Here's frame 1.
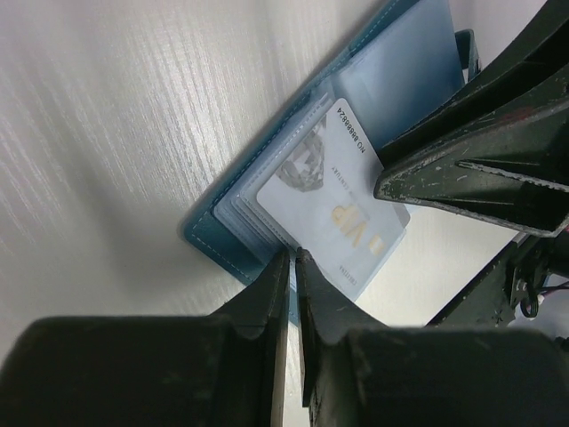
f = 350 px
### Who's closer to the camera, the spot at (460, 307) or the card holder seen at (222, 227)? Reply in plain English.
The card holder seen at (222, 227) is closest.

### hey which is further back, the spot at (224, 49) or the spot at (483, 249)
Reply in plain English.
The more distant is the spot at (483, 249).

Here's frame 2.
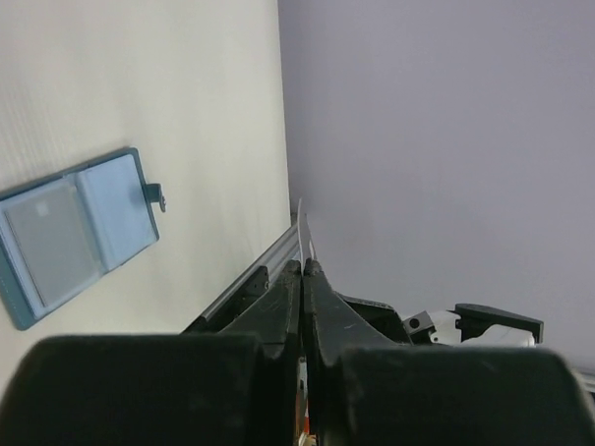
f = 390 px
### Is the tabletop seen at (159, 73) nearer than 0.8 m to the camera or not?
Yes.

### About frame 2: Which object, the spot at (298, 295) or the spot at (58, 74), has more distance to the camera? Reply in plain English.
It's the spot at (58, 74).

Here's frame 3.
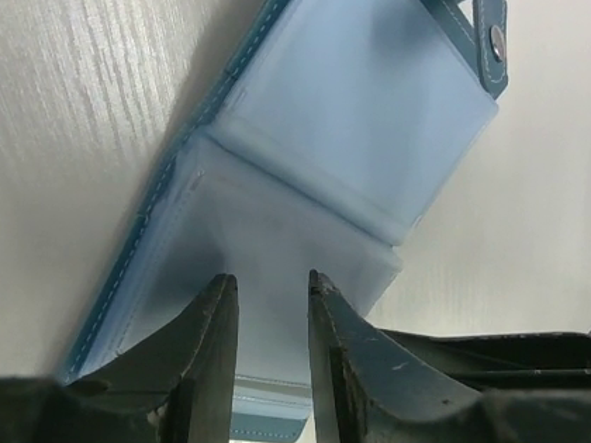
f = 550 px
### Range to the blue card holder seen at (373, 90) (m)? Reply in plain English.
Looks like 0.159 m.

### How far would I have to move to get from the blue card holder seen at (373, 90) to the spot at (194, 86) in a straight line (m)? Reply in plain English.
Estimated: 0.052 m.

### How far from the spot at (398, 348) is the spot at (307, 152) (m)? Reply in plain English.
Looks like 0.074 m.

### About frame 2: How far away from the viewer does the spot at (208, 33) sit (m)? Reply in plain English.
Around 0.476 m.

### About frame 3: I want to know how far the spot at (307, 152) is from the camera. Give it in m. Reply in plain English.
Approximately 0.155 m.

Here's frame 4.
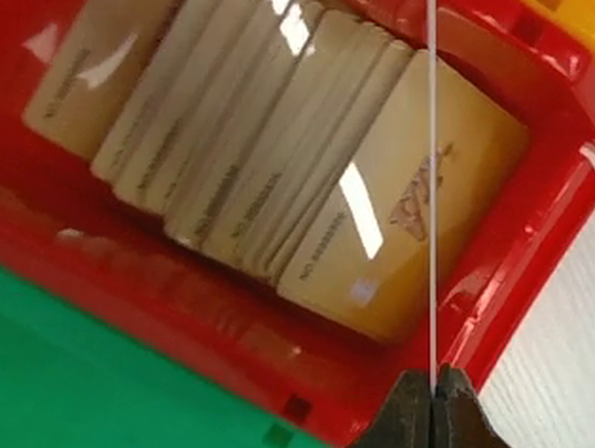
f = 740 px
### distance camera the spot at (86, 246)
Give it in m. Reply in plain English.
About 0.208 m.

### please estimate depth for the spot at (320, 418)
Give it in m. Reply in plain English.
It's about 0.193 m away.

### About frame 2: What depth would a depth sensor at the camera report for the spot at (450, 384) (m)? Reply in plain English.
About 0.031 m.

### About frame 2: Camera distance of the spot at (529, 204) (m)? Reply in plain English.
About 0.682 m from the camera.

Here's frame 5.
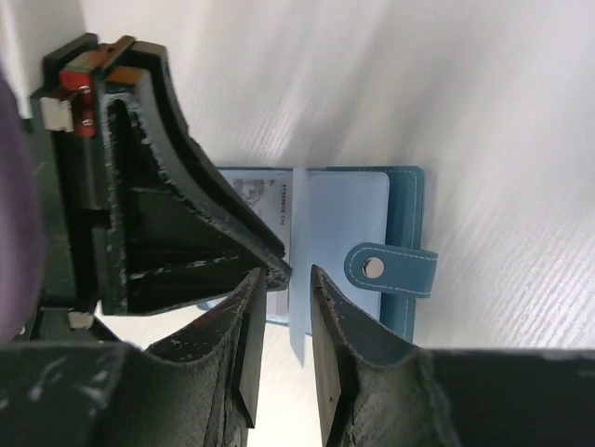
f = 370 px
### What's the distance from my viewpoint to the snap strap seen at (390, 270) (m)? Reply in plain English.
It's 0.174 m away.

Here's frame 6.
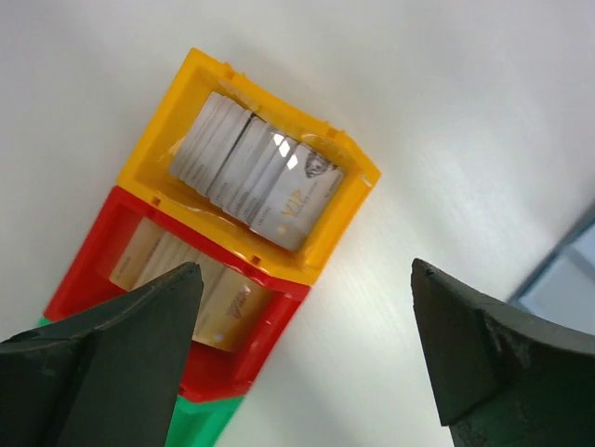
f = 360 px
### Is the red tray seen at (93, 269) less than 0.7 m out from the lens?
Yes.

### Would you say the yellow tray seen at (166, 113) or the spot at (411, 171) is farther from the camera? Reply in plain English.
The spot at (411, 171), I'd say.

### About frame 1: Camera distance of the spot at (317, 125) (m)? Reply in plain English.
Its depth is about 0.136 m.

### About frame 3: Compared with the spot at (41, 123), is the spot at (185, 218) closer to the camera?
No.

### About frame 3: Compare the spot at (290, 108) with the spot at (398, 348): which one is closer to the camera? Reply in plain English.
The spot at (398, 348), I think.

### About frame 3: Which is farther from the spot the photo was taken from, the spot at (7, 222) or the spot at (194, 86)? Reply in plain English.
It's the spot at (194, 86).

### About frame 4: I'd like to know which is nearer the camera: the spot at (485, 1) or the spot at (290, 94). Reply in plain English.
The spot at (485, 1) is the nearer one.

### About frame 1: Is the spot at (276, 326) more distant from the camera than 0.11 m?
No.

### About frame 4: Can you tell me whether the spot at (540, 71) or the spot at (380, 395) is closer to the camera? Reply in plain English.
It looks like the spot at (540, 71) is nearer.

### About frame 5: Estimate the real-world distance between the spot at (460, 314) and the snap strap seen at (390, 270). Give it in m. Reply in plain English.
It comes to 0.056 m.

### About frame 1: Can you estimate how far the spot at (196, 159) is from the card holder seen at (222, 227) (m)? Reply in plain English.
Roughly 0.027 m.

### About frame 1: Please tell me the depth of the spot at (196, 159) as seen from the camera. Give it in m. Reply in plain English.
Estimated at 0.121 m.

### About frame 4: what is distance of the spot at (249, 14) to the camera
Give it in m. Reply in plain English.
0.238 m, roughly.

